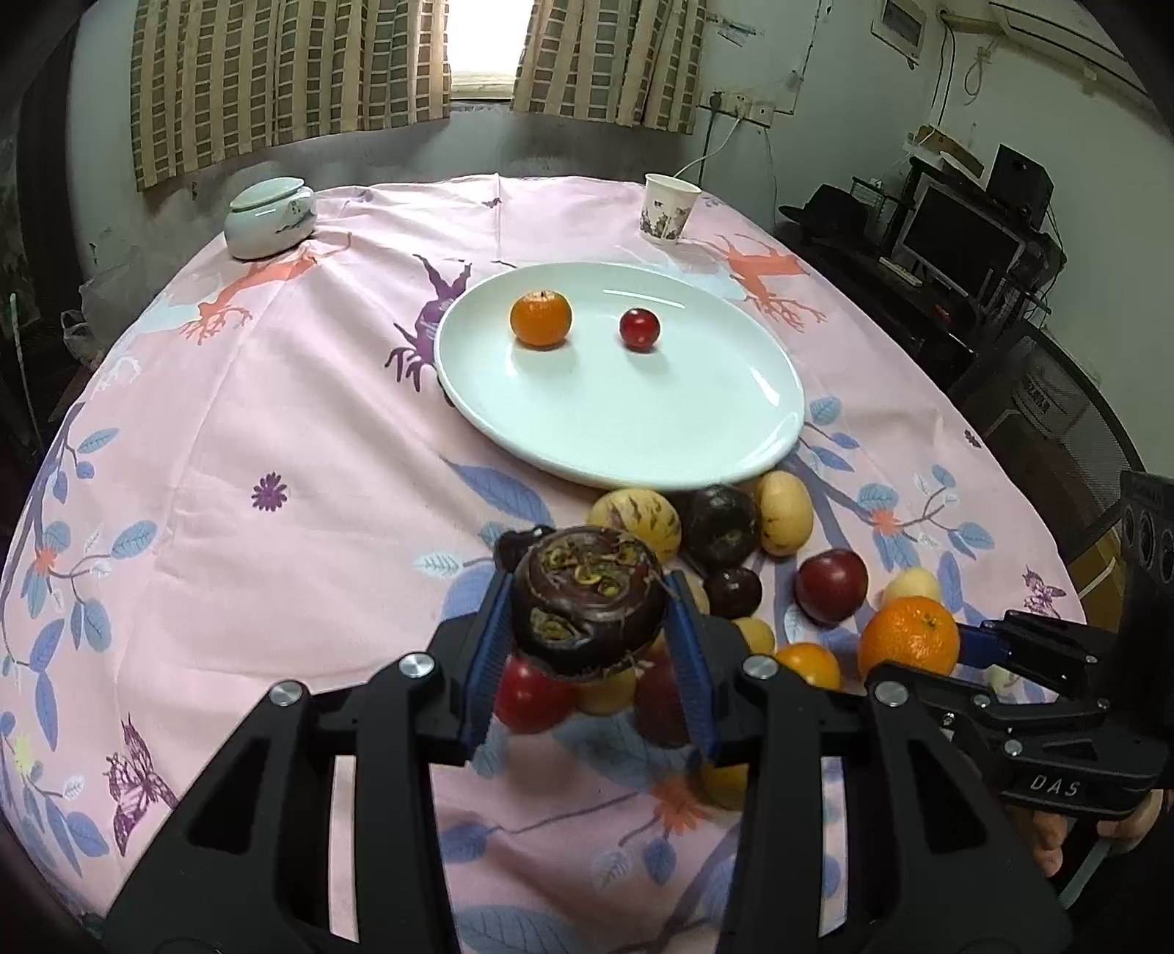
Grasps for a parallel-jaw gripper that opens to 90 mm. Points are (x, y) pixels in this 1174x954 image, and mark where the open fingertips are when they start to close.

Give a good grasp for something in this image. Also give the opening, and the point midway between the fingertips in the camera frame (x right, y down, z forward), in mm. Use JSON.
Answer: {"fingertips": [[604, 343], [667, 335]], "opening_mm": 56, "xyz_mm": [38, -98, 337]}

